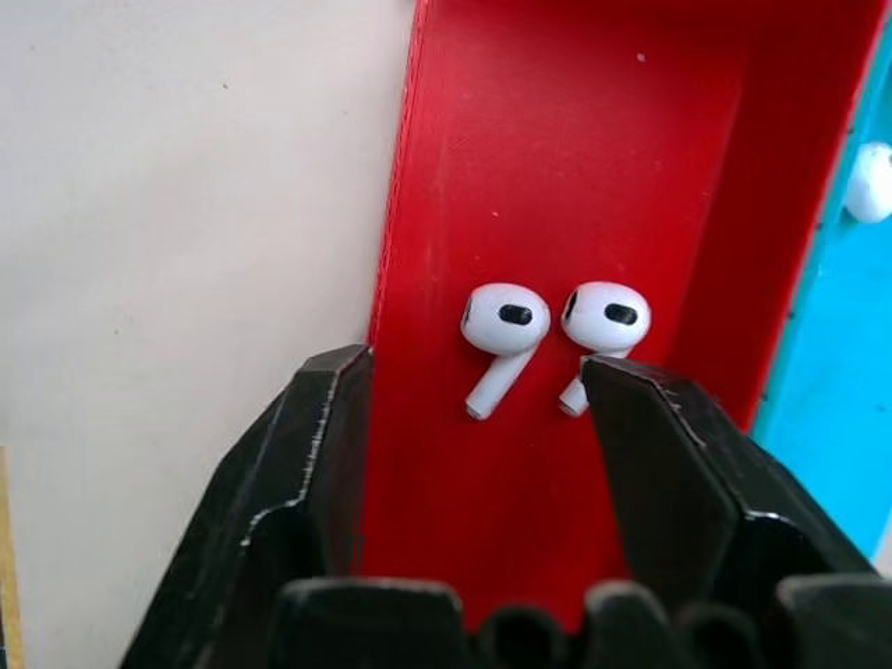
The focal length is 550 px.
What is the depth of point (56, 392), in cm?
12.0
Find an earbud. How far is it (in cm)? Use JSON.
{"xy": [506, 319], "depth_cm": 11.4}
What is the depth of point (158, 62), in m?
0.11
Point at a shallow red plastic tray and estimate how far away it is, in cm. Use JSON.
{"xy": [643, 145], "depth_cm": 12.0}
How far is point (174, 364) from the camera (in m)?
0.12
